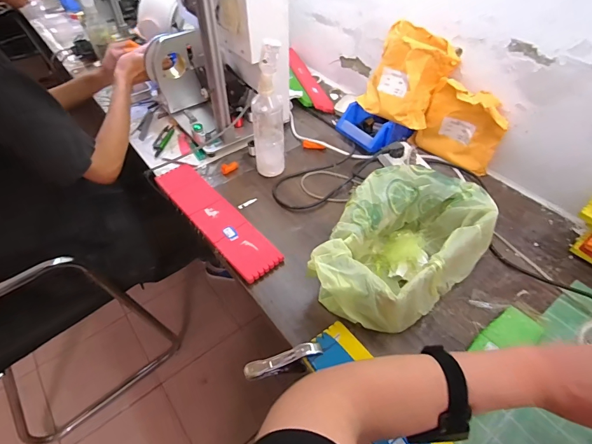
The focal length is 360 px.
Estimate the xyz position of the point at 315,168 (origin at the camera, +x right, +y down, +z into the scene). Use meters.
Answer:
(0.041, -0.120, 0.800)

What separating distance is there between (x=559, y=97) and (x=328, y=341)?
1.853 feet

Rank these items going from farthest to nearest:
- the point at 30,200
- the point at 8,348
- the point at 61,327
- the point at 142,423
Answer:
the point at 142,423 > the point at 61,327 > the point at 8,348 > the point at 30,200

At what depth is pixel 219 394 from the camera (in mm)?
1195

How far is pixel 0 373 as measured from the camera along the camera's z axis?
0.839m

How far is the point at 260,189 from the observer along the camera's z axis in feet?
2.532

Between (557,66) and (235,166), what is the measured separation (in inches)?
24.58

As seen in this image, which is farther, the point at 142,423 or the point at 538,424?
the point at 142,423

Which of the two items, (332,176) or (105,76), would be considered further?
(105,76)

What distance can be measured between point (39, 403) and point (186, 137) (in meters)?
0.982

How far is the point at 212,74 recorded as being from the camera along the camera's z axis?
2.409ft

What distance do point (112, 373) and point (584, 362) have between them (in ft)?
4.253

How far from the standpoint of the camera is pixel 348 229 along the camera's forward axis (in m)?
0.573

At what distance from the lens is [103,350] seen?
4.098ft

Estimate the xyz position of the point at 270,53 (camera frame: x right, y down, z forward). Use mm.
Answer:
(-45, -295, 626)

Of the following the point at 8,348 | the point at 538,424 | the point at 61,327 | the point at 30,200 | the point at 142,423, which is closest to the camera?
the point at 538,424

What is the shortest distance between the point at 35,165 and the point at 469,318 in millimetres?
801

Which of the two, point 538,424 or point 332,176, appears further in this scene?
point 332,176

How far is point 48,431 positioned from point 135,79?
1076mm

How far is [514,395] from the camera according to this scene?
1.218 ft

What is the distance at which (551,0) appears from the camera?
1.886ft

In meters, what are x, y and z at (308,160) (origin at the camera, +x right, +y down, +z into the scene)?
(0.028, -0.143, 0.835)

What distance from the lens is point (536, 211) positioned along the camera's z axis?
716 mm
